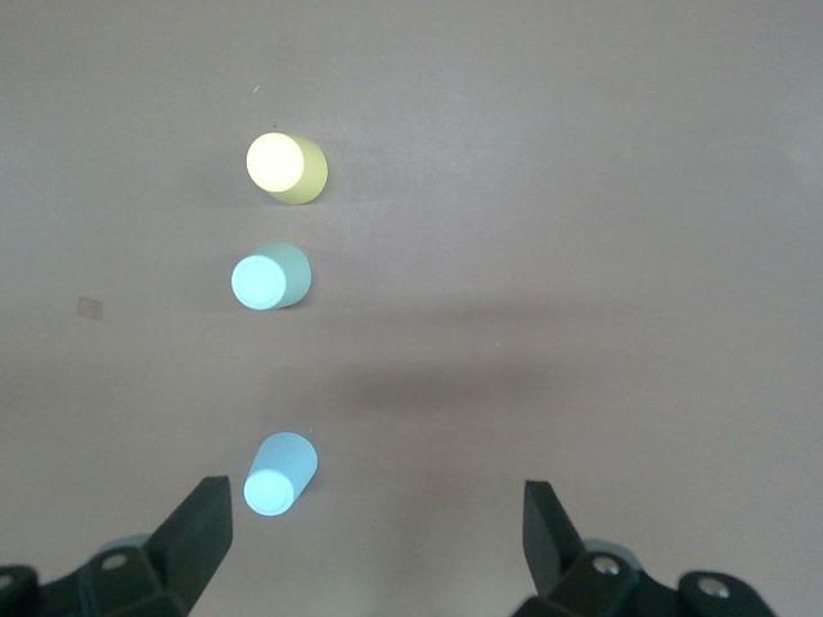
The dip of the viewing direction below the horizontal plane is 80 deg.
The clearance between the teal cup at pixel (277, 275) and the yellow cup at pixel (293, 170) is 4.7 cm.
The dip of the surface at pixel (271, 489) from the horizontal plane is 4 deg.
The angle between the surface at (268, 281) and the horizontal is 0 deg.
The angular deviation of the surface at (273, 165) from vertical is 90 deg.
